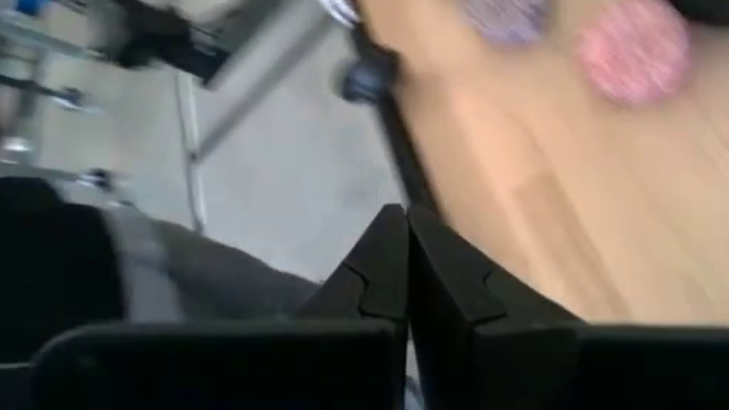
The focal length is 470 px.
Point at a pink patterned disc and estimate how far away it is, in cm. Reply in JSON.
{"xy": [635, 44], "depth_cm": 27.8}
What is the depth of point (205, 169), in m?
2.371
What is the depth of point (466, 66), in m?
0.408
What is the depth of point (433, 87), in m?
0.429
